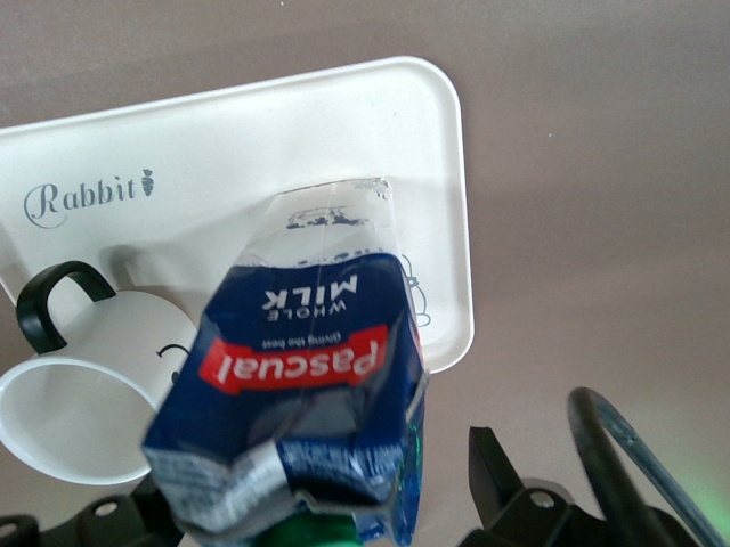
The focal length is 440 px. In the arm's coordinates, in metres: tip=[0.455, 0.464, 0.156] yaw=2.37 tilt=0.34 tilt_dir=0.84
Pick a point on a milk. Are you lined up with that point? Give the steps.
Milk: pixel (308, 388)
Where the gripper would land: (345, 262)
Error right in the picture ~ -0.004 m
Error up in the picture ~ 0.056 m (as if seen from straight overhead; perspective puts the point's pixel below the landing spot)
Picture right, in the arm's axes = (cos(yaw), sin(yaw)) = (cos(2.37), sin(2.37)) = (-0.717, 0.697)
Picture up, in the arm's axes = (-sin(yaw), cos(yaw)) = (-0.697, -0.717)
Move = error right * picture right + error up * picture up = -0.004 * (-0.717, 0.697) + 0.056 * (-0.697, -0.717) = (-0.036, -0.043) m
Target = tip + move = (0.455, 0.464) + (-0.036, -0.043) = (0.419, 0.421) m
Length of the move = sqrt((-0.036)**2 + (-0.043)**2) = 0.056 m
Lined up (within 0.02 m)? 0.056 >= 0.02, so no
